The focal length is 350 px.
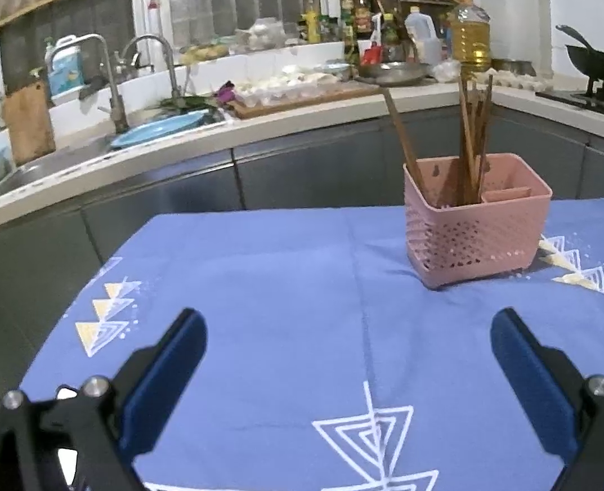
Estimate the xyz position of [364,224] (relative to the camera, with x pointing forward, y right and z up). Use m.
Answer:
(0.508, 0.092, 0.031)

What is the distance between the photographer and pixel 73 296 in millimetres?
737

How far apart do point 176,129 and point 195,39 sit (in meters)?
0.710

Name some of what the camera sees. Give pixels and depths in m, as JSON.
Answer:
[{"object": "bench", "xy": [286, 293], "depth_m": 0.400}, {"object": "pink utensil basket", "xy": [475, 225], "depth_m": 0.325}]

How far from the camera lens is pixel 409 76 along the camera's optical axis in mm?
947

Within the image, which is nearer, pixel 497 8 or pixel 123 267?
pixel 123 267

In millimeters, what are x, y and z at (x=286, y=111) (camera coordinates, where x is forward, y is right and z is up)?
(777, -43, 313)

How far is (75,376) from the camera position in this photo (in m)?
0.317

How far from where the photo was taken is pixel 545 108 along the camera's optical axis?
0.681 meters

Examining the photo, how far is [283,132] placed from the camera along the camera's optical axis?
2.458 ft

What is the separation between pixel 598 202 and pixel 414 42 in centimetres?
90.6

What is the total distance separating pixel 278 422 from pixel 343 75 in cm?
95.1

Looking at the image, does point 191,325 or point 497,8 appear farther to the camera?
point 497,8

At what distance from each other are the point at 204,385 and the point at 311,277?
0.598ft

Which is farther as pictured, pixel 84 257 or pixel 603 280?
pixel 84 257

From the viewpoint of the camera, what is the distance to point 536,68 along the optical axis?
100.0 cm

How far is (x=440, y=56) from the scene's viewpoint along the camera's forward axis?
104.4 cm

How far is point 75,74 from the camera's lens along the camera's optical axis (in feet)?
2.977
